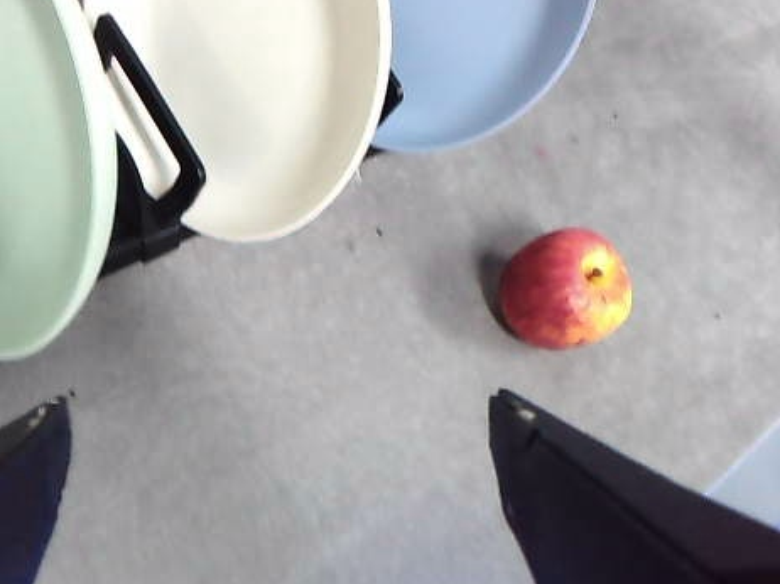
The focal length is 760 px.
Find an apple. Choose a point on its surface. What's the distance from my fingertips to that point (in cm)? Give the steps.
Where the fingertips would meet: pixel (280, 419), depth ≈ 13.3 cm
Apple: pixel (566, 287), depth ≈ 45.1 cm
Ahead = object depth − fingertip depth = 45.1 − 13.3 = 31.8 cm
Right of the fingertips ≈ 16.7 cm
Down from the fingertips ≈ -1.3 cm
Total distance = √(ahead² + right² + down²) = √(31.8² + 16.7² + (-1.3)²) = 35.9 cm
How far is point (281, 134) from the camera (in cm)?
38.5
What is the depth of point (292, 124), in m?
0.378
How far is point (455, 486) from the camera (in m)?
0.444
